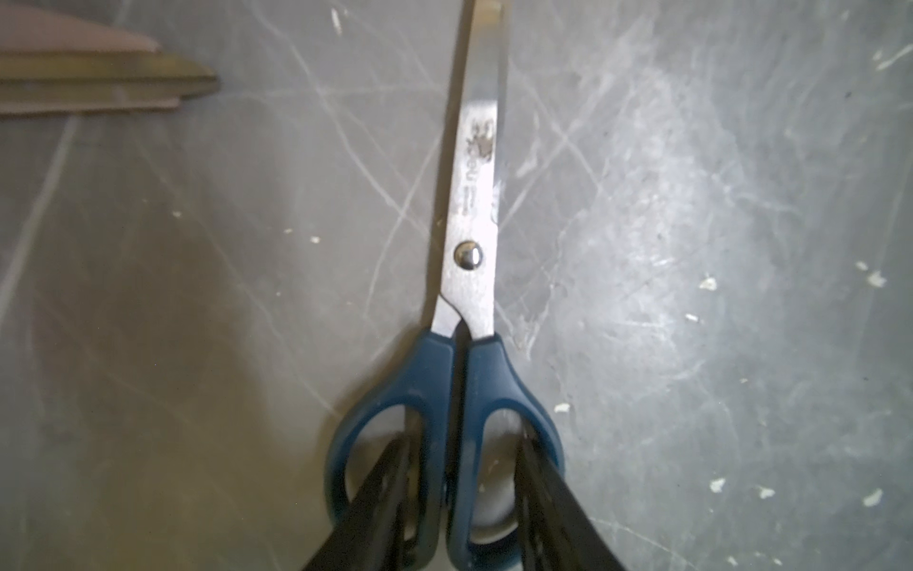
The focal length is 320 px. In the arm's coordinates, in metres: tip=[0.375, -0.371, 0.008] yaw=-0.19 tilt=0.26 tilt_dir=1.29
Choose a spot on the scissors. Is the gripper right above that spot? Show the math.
Scissors: at (416, 387)
Where the gripper would land: (459, 456)
Gap right in the image: about -0.011 m
Gap up in the image: about 0.025 m
Image right, in the arm's axes = (cos(yaw), sin(yaw)) = (cos(-0.19), sin(-0.19)) = (0.982, -0.189)
Image up, in the arm's axes = (-sin(yaw), cos(yaw)) = (0.189, 0.982)
Move = gap right * image right + gap up * image up = -0.011 * (0.982, -0.189) + 0.025 * (0.189, 0.982) = (-0.006, 0.027) m
Target = tip + move = (0.375, -0.371) + (-0.006, 0.027) = (0.369, -0.344) m
Distance to move = sqrt((-0.006)^2 + 0.027^2) = 0.028 m
Lined up (within 0.02 m)? 0.028 >= 0.02, so no
